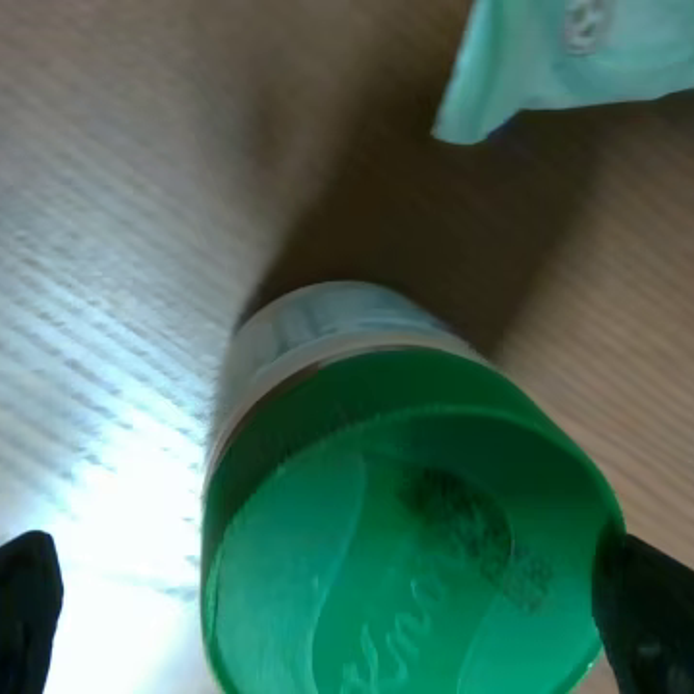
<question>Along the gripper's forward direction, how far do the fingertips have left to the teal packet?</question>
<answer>6.6 cm</answer>
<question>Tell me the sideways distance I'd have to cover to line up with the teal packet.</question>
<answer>right 4.7 cm</answer>
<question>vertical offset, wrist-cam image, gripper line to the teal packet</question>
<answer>up 7.0 cm</answer>
